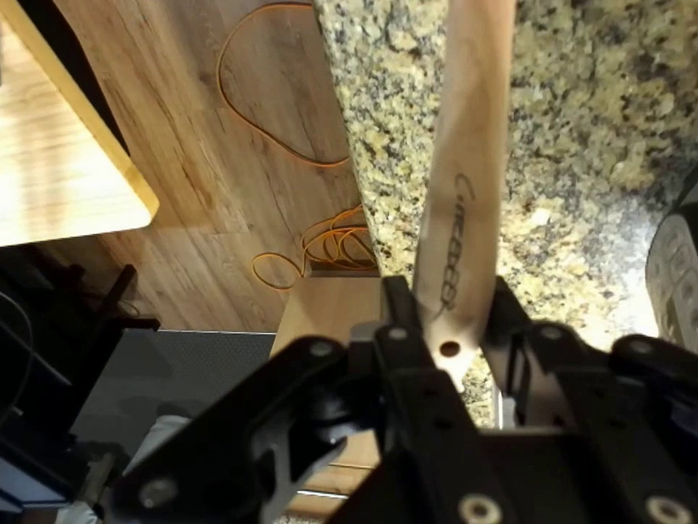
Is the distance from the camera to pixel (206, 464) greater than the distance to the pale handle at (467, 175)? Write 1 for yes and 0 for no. 0
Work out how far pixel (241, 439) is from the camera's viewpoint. It's 9.2 cm away.
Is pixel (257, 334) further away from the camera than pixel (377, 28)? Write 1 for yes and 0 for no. 1
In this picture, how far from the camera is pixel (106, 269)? Estimated at 214.1 cm.
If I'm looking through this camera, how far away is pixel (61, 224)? 45.0 cm from the camera.
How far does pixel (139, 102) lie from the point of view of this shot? It's 148.9 cm away.
